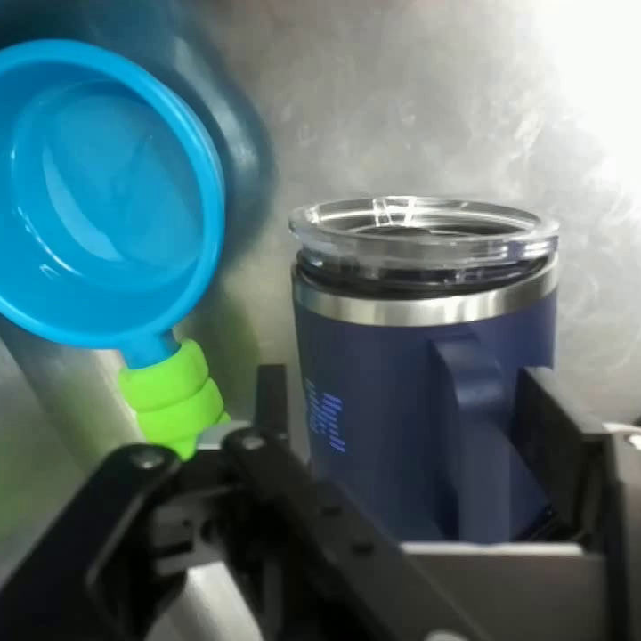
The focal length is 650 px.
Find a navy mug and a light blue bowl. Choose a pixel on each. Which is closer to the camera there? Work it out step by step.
Navy mug: at (425, 272), depth ~ 17.3 cm
Light blue bowl: at (77, 190), depth ~ 29.5 cm
Depths: 17.3 < 29.5
Closer to the camera: navy mug
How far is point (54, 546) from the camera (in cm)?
9.3
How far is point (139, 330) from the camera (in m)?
0.264
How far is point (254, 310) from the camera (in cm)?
30.4
